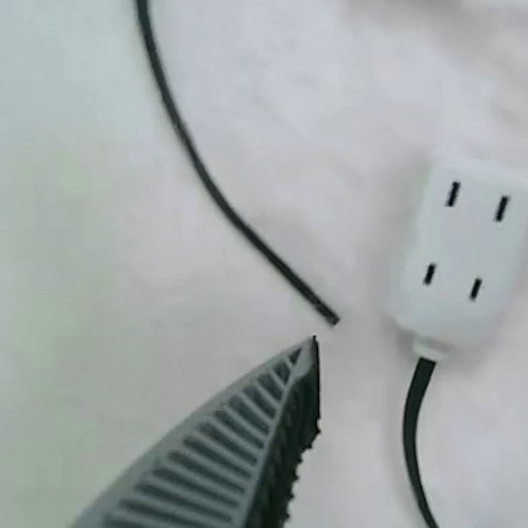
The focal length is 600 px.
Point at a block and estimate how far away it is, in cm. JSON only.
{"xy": [464, 251], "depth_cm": 16.3}
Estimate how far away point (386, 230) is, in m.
0.171
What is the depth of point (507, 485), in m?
0.179
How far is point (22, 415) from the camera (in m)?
0.212
